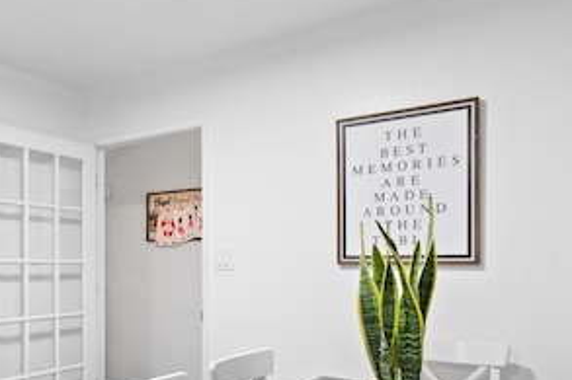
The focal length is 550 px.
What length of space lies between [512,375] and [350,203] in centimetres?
101

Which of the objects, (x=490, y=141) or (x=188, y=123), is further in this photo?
(x=188, y=123)

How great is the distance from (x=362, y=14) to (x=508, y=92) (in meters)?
0.78

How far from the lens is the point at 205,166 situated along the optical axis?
3.23 m

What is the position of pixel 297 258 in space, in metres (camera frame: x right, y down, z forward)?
(0.05, 0.37, 2.92)

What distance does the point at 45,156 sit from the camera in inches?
130

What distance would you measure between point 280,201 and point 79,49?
1.43 m

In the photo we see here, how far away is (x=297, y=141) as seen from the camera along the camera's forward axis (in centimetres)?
301

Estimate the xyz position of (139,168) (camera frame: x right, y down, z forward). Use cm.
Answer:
(-126, -18, 459)

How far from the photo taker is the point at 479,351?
2.39 m

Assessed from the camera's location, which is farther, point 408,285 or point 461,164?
point 461,164

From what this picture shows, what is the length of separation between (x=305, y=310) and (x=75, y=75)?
82.0 inches

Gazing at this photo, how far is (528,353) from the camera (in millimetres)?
2430

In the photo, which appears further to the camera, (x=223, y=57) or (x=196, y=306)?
(x=196, y=306)

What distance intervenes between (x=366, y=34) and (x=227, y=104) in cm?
82

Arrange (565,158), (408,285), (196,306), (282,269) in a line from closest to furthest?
(408,285) → (565,158) → (282,269) → (196,306)

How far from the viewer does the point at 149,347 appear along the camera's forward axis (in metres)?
4.34

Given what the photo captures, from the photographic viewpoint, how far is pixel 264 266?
301cm

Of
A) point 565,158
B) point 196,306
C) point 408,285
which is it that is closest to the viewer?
point 408,285

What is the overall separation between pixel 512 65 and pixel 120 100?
2.24 meters

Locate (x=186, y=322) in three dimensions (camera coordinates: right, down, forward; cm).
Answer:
(-80, 106, 421)

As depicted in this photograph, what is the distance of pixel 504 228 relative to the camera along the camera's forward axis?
2.54 metres

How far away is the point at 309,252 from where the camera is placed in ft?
9.51
